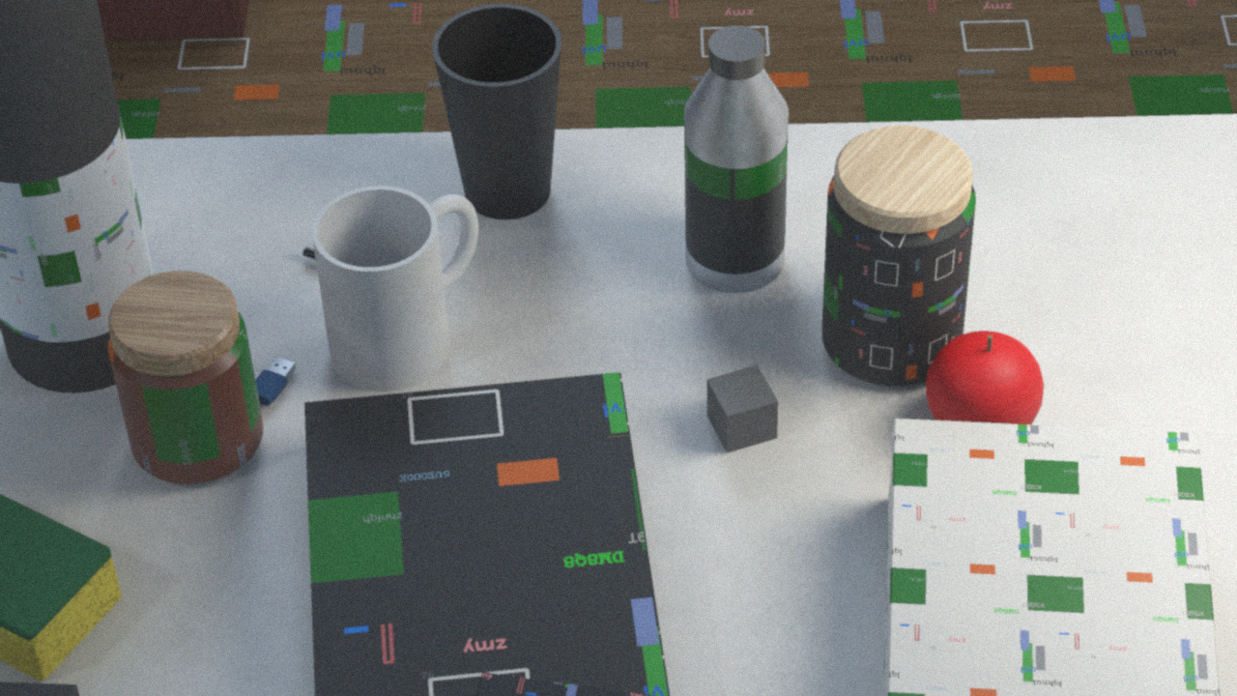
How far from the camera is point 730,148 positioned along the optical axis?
1.439m

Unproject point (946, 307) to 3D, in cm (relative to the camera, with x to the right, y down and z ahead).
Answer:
(17.4, -2.1, 142.4)

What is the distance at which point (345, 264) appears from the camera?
1409 millimetres

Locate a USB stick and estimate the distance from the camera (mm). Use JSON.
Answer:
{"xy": [273, 380], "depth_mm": 1467}

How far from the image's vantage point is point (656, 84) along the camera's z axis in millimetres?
2656

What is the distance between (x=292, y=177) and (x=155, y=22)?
45.87 inches

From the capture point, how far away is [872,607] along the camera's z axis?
1356mm

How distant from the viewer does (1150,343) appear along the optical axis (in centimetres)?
148.0

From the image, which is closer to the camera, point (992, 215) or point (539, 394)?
point (539, 394)

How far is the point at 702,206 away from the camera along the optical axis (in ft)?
4.850

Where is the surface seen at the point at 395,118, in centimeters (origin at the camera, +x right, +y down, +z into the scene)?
(-21.8, -22.5, 263.0)

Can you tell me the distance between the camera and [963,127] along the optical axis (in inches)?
63.41

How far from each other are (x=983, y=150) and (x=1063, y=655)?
43.1cm

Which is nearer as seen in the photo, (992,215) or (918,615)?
(918,615)

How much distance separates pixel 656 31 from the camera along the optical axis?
8.905ft

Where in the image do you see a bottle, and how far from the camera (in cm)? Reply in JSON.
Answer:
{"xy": [735, 167], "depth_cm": 144.8}

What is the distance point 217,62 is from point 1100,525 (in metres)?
1.574

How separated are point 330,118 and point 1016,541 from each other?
1.448m

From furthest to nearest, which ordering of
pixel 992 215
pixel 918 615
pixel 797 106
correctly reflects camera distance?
1. pixel 797 106
2. pixel 992 215
3. pixel 918 615
